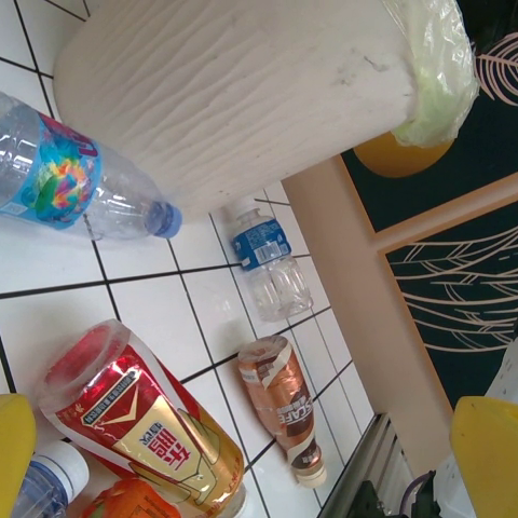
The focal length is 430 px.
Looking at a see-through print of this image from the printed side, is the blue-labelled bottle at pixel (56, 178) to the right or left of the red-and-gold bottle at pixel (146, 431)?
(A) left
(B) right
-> A
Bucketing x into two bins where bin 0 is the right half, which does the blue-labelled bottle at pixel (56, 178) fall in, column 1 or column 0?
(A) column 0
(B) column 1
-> B
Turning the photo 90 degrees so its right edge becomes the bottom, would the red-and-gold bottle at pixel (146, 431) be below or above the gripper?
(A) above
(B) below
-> A
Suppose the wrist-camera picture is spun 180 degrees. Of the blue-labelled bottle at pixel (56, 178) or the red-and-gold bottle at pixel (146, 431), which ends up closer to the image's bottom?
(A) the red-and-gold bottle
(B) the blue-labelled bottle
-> B
